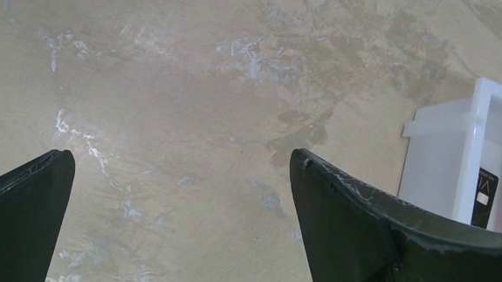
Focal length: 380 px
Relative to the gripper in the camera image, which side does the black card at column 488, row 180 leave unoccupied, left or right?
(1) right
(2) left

(2)

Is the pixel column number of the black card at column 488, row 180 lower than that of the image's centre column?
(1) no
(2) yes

(1)

